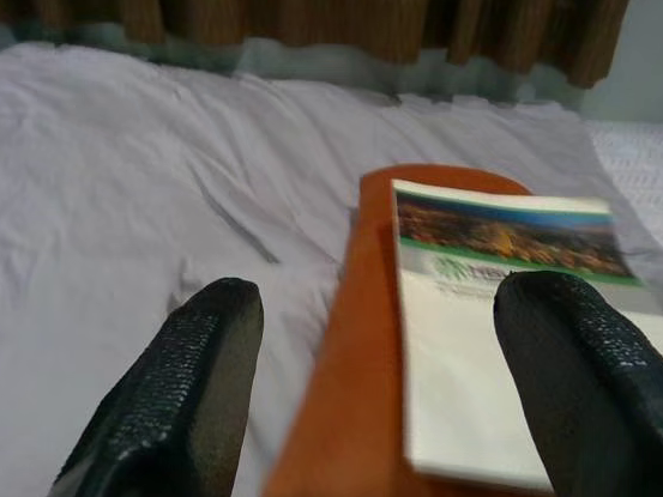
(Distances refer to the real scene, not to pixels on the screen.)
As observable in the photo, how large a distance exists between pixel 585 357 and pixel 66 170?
767mm

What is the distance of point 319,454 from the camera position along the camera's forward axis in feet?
0.852

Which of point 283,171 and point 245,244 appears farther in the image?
point 283,171

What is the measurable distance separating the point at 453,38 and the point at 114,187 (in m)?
0.678

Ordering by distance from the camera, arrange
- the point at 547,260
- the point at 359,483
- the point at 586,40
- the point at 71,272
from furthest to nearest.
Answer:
the point at 586,40
the point at 71,272
the point at 547,260
the point at 359,483

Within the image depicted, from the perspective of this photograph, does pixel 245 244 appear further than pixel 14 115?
No

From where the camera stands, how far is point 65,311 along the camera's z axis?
1.586 feet

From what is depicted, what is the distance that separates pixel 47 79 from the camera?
943 millimetres

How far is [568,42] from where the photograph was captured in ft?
3.157

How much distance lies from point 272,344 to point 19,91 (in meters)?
0.816

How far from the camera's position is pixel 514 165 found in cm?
82.7

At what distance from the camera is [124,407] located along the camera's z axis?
0.062 meters

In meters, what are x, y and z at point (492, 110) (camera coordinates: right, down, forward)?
(0.334, -0.285, 1.001)

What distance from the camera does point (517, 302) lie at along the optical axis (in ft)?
0.303

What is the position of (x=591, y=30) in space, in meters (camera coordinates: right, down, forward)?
(0.490, -0.411, 0.899)

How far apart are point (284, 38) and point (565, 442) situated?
1.055 m

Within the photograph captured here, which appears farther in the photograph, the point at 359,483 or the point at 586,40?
the point at 586,40

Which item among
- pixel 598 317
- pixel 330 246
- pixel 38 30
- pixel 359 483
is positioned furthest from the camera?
pixel 38 30

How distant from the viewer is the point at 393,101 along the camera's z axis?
1.022 metres

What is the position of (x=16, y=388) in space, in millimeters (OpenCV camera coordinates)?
(-262, 117, 412)

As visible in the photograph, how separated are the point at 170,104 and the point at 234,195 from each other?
1.057ft

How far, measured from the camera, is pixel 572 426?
72 mm

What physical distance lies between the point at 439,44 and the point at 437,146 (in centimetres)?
26.7
